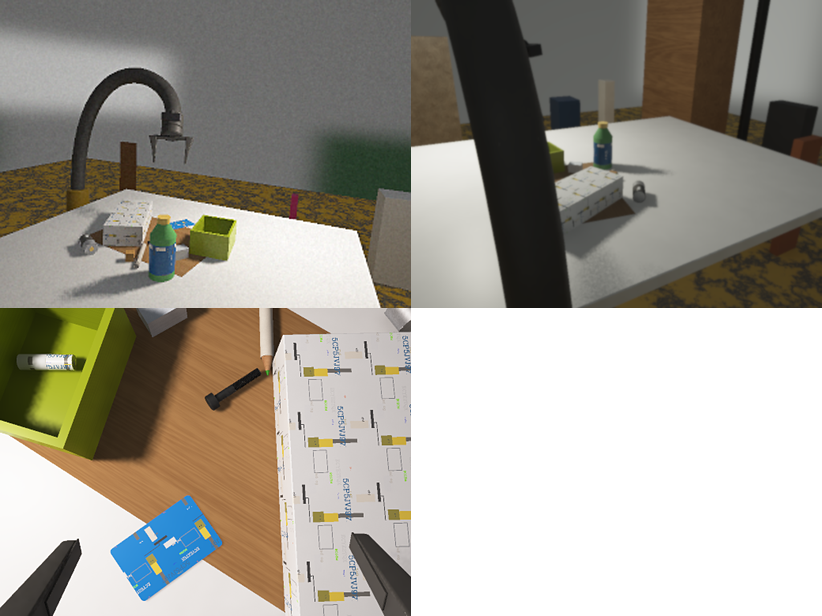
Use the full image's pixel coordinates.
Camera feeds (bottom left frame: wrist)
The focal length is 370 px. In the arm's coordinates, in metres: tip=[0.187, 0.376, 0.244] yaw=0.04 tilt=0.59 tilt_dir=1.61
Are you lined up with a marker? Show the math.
Marker: pixel (265, 317)
Spot straight below the gripper: (215, 522)
Offset right in the image: about 0.052 m
Offset up in the image: about 0.188 m
Image right, in the arm's axes = (cos(yaw), sin(yaw)) = (cos(0.04), sin(0.04)) = (0.999, 0.040)
Image up, in the arm's axes = (-sin(yaw), cos(yaw)) = (-0.040, 0.999)
Move = offset right * image right + offset up * image up = 0.052 * (0.999, 0.040) + 0.188 * (-0.040, 0.999) = (0.044, 0.190) m
Goal = tip + move = (0.187, 0.376) + (0.044, 0.190) = (0.231, 0.566) m
Length of the move = sqrt(0.044^2 + 0.190^2) = 0.195 m
Lined up (within 0.02 m)? 0.195 >= 0.02, so no
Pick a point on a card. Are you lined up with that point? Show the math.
Card: pixel (166, 547)
Spot straight below the gripper: (215, 522)
Offset right in the image: about -0.044 m
Offset up in the image: about -0.020 m
Image right, in the arm's axes = (cos(yaw), sin(yaw)) = (cos(0.04), sin(0.04)) = (0.999, 0.040)
Image up, in the arm's axes = (-sin(yaw), cos(yaw)) = (-0.040, 0.999)
Move = offset right * image right + offset up * image up = -0.044 * (0.999, 0.040) + (-0.020) * (-0.040, 0.999) = (-0.043, -0.022) m
Goal = tip + move = (0.187, 0.376) + (-0.043, -0.022) = (0.144, 0.354) m
Length of the move = sqrt((-0.043)^2 + (-0.022)^2) = 0.048 m
Lined up (within 0.02 m)? 0.048 >= 0.02, so no
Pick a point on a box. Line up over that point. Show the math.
Box: pixel (350, 476)
Spot straight below the gripper: (215, 522)
Offset right in the image: about 0.102 m
Offset up in the image: about 0.034 m
Image right, in the arm's axes = (cos(yaw), sin(yaw)) = (cos(0.04), sin(0.04)) = (0.999, 0.040)
Image up, in the arm's axes = (-sin(yaw), cos(yaw)) = (-0.040, 0.999)
Move = offset right * image right + offset up * image up = 0.102 * (0.999, 0.040) + 0.034 * (-0.040, 0.999) = (0.101, 0.038) m
Goal = tip + move = (0.187, 0.376) + (0.101, 0.038) = (0.288, 0.414) m
Length of the move = sqrt(0.101^2 + 0.038^2) = 0.108 m
Lined up already (within 0.02 m)? 0.108 >= 0.02, so no
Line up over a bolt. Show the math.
Bolt: pixel (231, 389)
Spot straight below the gripper: (215, 522)
Offset right in the image: about 0.017 m
Offset up in the image: about 0.119 m
Image right, in the arm's axes = (cos(yaw), sin(yaw)) = (cos(0.04), sin(0.04)) = (0.999, 0.040)
Image up, in the arm's axes = (-sin(yaw), cos(yaw)) = (-0.040, 0.999)
Move = offset right * image right + offset up * image up = 0.017 * (0.999, 0.040) + 0.119 * (-0.040, 0.999) = (0.012, 0.120) m
Goal = tip + move = (0.187, 0.376) + (0.012, 0.120) = (0.199, 0.496) m
Length of the move = sqrt(0.012^2 + 0.120^2) = 0.121 m
Lined up already (within 0.02 m)? 0.121 >= 0.02, so no
